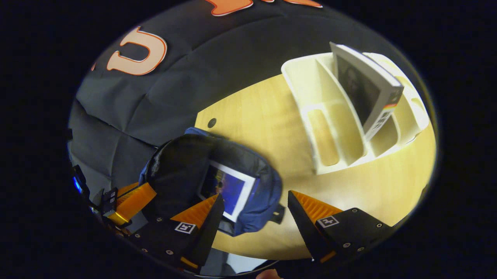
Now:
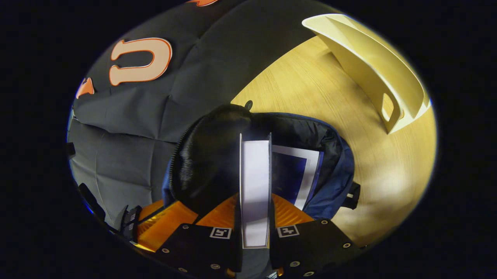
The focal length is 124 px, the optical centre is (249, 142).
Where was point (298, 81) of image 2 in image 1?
[259, 112]
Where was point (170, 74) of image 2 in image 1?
[154, 74]
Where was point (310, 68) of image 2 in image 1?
[275, 102]
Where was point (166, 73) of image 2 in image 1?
[152, 72]
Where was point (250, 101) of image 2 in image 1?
[214, 119]
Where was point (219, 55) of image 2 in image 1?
[201, 70]
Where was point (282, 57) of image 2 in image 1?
[256, 84]
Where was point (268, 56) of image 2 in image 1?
[244, 80]
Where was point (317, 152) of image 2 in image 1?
[254, 179]
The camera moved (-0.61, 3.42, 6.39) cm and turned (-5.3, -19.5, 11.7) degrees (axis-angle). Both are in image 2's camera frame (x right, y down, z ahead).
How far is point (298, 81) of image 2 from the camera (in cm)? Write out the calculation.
In image 1: (259, 112)
Lens distortion: too large to triangulate
Depth ≈ 31.7 cm
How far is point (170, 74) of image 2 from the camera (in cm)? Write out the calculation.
In image 1: (154, 74)
Lens distortion: too large to triangulate
Depth ≈ 34.0 cm
